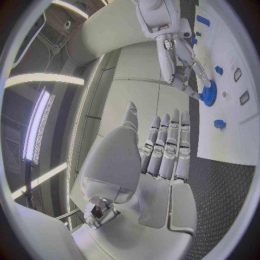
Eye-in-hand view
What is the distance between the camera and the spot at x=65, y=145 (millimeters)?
1411 millimeters

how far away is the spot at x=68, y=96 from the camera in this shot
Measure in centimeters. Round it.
145 centimeters

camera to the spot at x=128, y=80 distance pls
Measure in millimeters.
1164 millimeters

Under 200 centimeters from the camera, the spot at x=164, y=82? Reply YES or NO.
YES

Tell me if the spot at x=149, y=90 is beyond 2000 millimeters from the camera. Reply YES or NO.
NO

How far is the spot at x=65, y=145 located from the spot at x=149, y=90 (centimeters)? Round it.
208 centimeters

